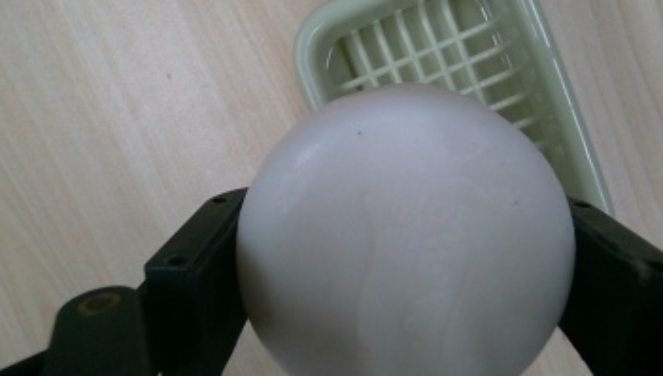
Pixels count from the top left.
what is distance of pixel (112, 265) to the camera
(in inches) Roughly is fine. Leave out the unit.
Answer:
8
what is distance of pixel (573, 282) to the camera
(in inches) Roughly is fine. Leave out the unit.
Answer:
3
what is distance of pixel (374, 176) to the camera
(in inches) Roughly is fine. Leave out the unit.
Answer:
3
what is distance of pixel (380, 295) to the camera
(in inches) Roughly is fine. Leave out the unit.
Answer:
3
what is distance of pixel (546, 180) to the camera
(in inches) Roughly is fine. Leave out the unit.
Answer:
3
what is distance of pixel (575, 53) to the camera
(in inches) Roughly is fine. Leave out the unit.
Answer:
6
